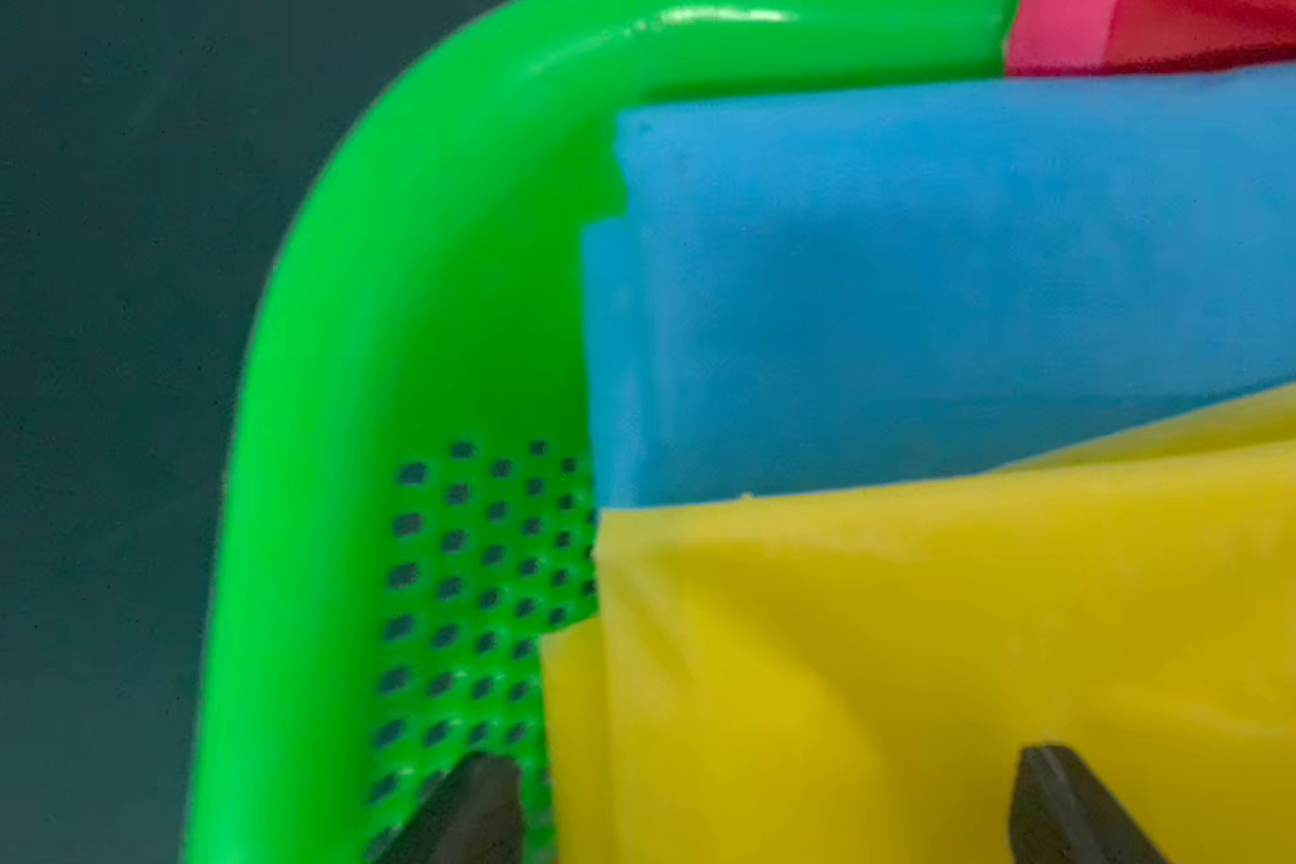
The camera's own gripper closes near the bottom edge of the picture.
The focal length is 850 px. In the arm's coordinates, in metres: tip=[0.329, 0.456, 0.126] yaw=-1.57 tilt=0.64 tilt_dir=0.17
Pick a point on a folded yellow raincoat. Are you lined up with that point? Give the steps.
Folded yellow raincoat: pixel (1211, 703)
Spot straight below the gripper: (775, 825)
Gap right in the image: about 0.049 m
Gap up in the image: about 0.012 m
Image right, in the arm's axes = (cos(yaw), sin(yaw)) = (cos(-1.57), sin(-1.57)) = (0.001, -1.000)
Image up, in the arm's axes = (-sin(yaw), cos(yaw)) = (1.000, 0.001)
Move = gap right * image right + gap up * image up = 0.049 * (0.001, -1.000) + 0.012 * (1.000, 0.001) = (0.012, -0.049) m
New position = tip + move = (0.329, 0.456) + (0.012, -0.049) = (0.341, 0.407) m
Length of the move = sqrt(0.012^2 + (-0.049)^2) = 0.050 m
Lined up (within 0.02 m)? 0.050 >= 0.02, so no
